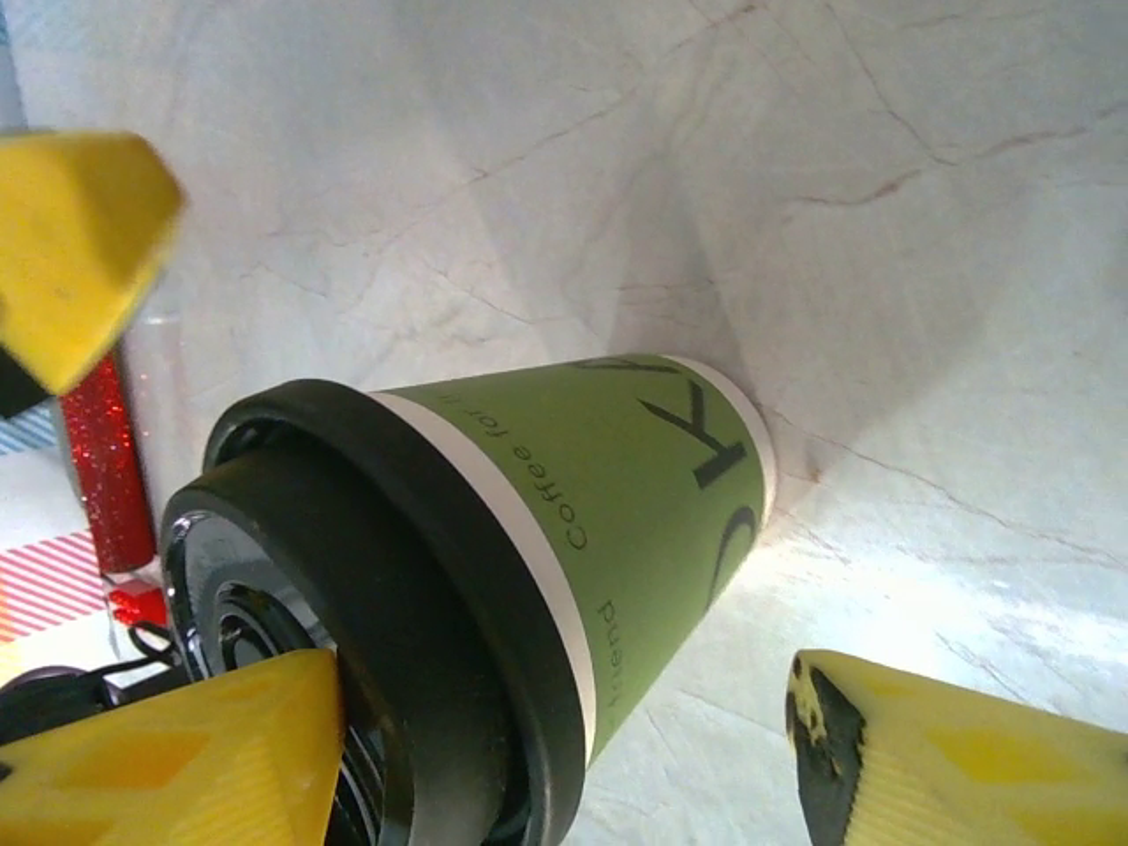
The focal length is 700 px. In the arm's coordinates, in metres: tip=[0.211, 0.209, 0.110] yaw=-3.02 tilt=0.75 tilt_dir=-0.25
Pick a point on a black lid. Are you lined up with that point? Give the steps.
Black lid: at (353, 617)
Where the gripper would land if it went straight down: (567, 686)
Gap right in the picture ~ -0.015 m
Gap up in the picture ~ 0.014 m
Picture right, in the arm's axes = (cos(yaw), sin(yaw)) = (cos(-3.02), sin(-3.02)) = (-0.993, -0.121)
Picture up, in the arm's axes = (-sin(yaw), cos(yaw)) = (0.121, -0.993)
Move = gap right * picture right + gap up * picture up = -0.015 * (-0.993, -0.121) + 0.014 * (0.121, -0.993) = (0.017, -0.012) m
Goal = tip + move = (0.211, 0.209) + (0.017, -0.012) = (0.228, 0.197) m
Distance to move = sqrt(0.017**2 + (-0.012)**2) = 0.021 m
Lined up (within 0.02 m)? 0.021 >= 0.02, so no
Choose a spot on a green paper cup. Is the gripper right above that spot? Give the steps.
Green paper cup: at (582, 529)
Where the gripper would land if it went straight down: (567, 686)
Gap right in the picture ~ -0.008 m (measured parallel to the ground, though from here the point appears right of the landing spot)
Gap up in the picture ~ 0.017 m
Picture right, in the arm's axes = (cos(yaw), sin(yaw)) = (cos(-3.02), sin(-3.02)) = (-0.993, -0.121)
Picture up, in the arm's axes = (-sin(yaw), cos(yaw)) = (0.121, -0.993)
Move = gap right * picture right + gap up * picture up = -0.008 * (-0.993, -0.121) + 0.017 * (0.121, -0.993) = (0.010, -0.016) m
Goal = tip + move = (0.211, 0.209) + (0.010, -0.016) = (0.221, 0.193) m
Distance to move = sqrt(0.010**2 + (-0.016)**2) = 0.019 m
Lined up (within 0.02 m)? 0.019 < 0.02, so yes
